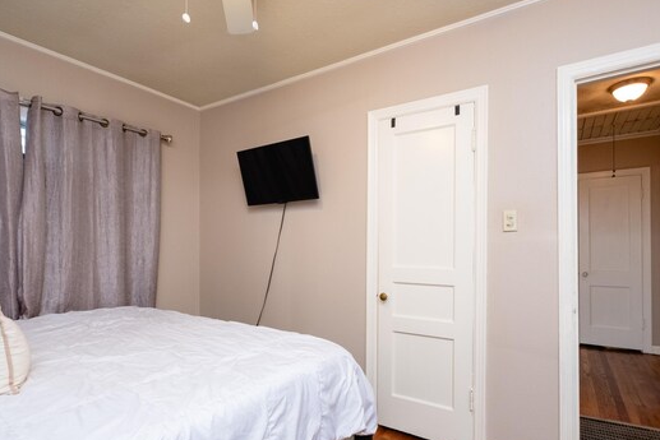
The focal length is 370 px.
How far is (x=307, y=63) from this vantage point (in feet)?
9.22

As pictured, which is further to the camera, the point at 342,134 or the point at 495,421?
the point at 342,134

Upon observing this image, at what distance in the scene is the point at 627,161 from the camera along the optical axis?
14.2ft

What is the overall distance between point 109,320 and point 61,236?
781mm

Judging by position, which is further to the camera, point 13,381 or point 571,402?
point 571,402

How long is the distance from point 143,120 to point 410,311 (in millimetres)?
2760

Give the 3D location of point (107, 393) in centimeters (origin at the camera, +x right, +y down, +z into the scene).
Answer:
(-73, 57, 121)

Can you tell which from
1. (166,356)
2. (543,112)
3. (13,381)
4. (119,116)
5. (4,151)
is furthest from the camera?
(119,116)

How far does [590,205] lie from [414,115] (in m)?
3.41

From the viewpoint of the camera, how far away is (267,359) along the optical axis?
1540 mm

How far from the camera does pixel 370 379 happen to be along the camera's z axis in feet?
8.19

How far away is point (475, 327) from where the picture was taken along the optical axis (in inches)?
83.5

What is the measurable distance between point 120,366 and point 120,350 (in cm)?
26

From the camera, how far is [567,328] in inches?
73.2

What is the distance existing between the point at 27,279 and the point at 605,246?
5653 mm

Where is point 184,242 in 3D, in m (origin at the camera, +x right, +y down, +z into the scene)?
(-1.39, 0.23, 3.59)

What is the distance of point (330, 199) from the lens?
2821 mm

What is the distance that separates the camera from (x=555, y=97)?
1.98 m

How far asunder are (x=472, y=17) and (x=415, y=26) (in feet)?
1.11

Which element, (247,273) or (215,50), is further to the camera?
(247,273)

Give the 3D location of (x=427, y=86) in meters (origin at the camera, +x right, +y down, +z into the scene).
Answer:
(0.63, -0.86, 2.41)

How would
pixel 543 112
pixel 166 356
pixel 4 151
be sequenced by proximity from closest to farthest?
1. pixel 166 356
2. pixel 543 112
3. pixel 4 151

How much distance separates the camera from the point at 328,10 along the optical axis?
2.20 meters
